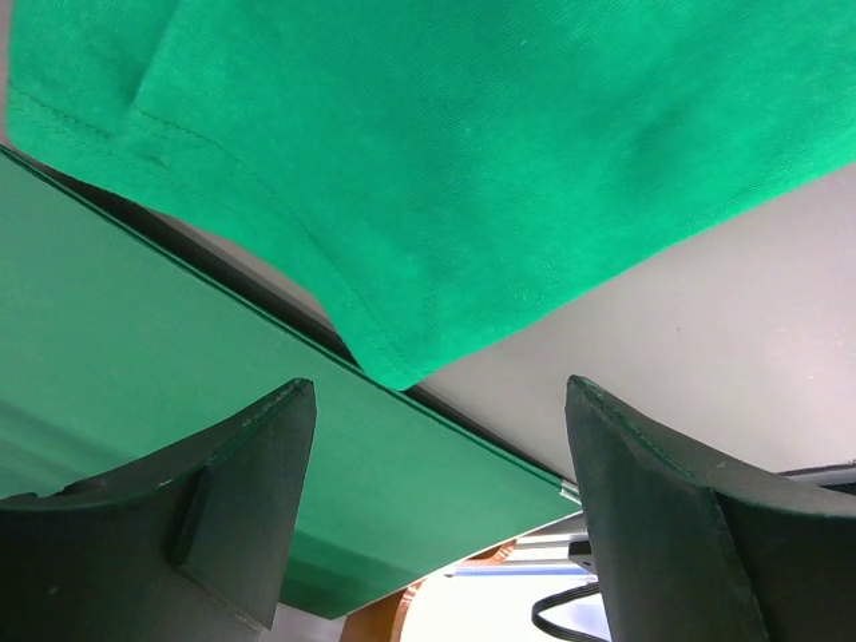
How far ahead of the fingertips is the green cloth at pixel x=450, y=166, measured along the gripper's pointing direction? 40 millimeters along the approach axis.
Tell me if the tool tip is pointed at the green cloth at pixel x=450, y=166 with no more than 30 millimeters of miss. no
